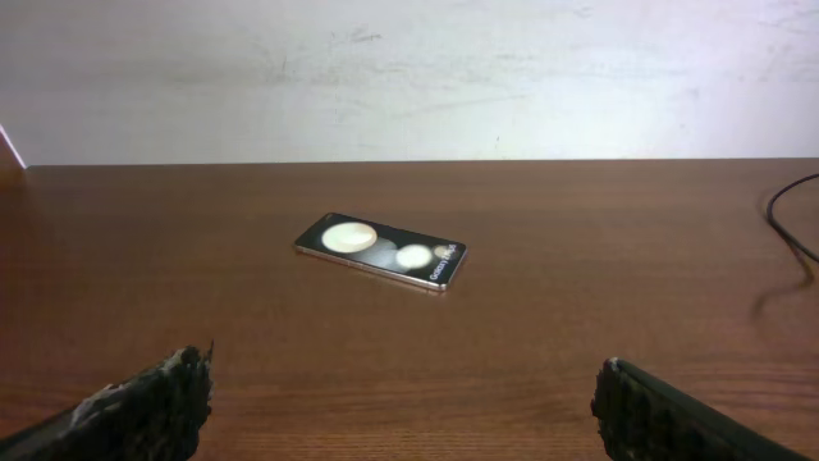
<question>how far left-right is the phone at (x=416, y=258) relative to the hand
Use millimetres. Return JSON. Use signs: + is right.</question>
<answer>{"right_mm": 6}</answer>
<question>How far is the phone in front of your fingers, counting only the direction they point? Use millimetres. Return JSON.</question>
<answer>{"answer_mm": 285}</answer>
